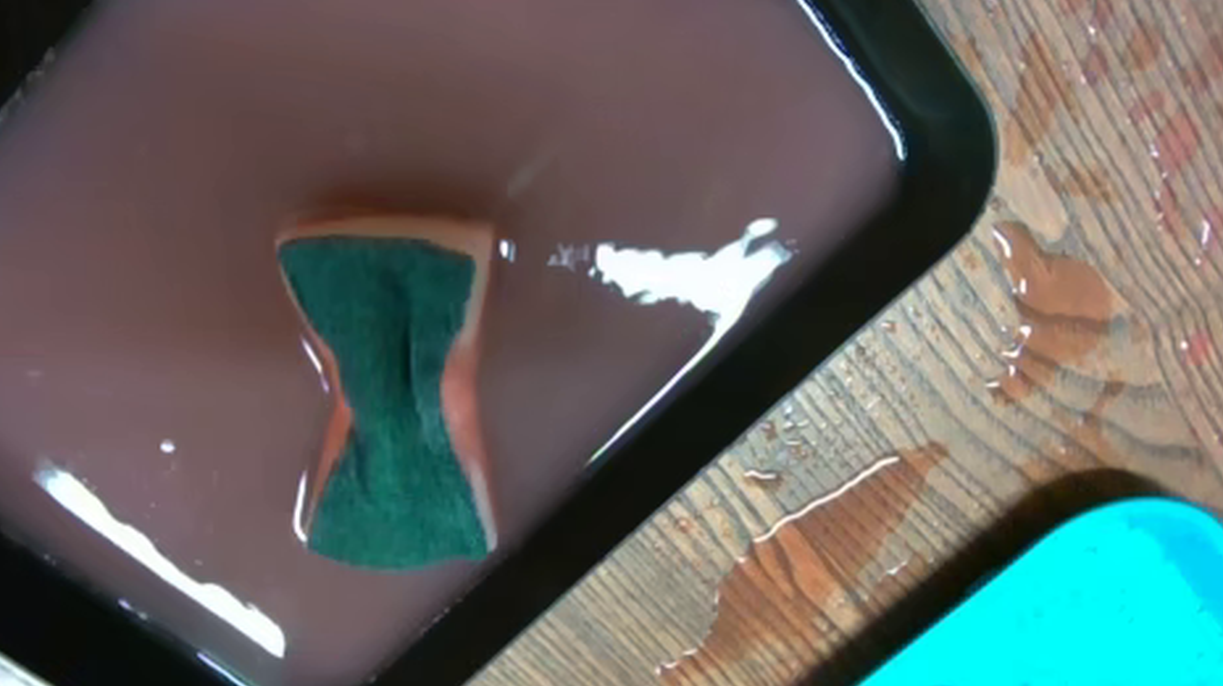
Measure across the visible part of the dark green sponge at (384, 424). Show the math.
Real size ≈ 8.8 cm
Opposite edges: (376, 237), (391, 568)
Size in the image = √((391 − 376)² + (568 − 237)²) = 331 px
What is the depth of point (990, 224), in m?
0.250
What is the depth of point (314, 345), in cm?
23.3
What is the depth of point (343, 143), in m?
0.216
